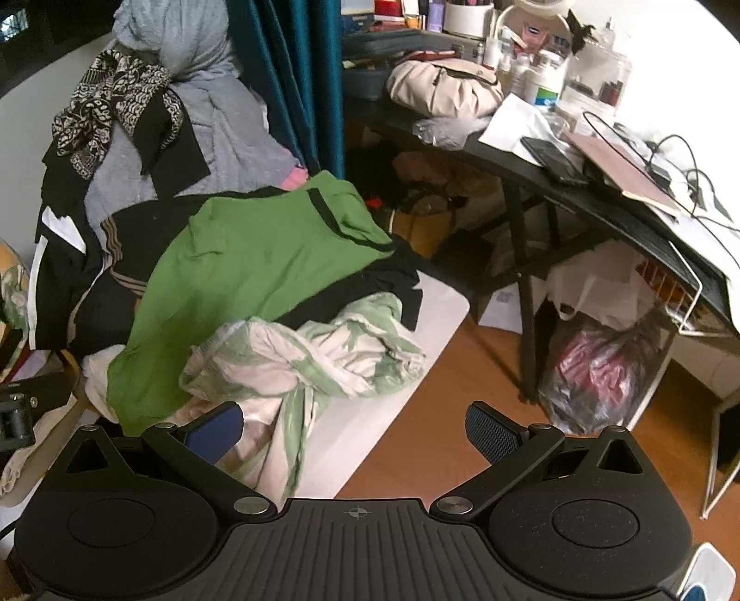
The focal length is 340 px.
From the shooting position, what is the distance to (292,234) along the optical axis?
0.476 m

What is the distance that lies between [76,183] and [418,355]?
614 mm

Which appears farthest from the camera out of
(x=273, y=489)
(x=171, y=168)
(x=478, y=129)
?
(x=478, y=129)

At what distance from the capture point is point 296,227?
0.477m

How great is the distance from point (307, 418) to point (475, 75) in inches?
25.02

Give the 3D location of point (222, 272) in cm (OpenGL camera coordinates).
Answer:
(-17.6, 6.7, -44.0)

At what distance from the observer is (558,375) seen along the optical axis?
2.715ft

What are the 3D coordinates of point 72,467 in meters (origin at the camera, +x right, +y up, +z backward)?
(-0.066, -0.034, -0.056)

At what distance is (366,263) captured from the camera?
0.535 metres

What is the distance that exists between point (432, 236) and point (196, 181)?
67.4 cm

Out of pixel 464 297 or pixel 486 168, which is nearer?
pixel 486 168

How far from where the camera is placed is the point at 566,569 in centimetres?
3.4

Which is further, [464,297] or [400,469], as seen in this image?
[400,469]

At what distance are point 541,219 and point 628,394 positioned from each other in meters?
0.579

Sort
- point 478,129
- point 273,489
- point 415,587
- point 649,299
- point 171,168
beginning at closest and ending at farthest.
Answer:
point 415,587, point 273,489, point 171,168, point 478,129, point 649,299

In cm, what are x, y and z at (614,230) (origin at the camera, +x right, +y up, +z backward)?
(39.8, 14.1, -40.7)

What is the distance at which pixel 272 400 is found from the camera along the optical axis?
0.409 metres

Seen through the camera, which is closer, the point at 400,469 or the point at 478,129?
the point at 478,129

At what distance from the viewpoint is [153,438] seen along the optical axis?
0.076m

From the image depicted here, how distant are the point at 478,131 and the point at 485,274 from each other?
602 mm

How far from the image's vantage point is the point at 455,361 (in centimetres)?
101.2

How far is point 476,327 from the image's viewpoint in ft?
3.529

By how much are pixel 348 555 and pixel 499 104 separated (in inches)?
28.68
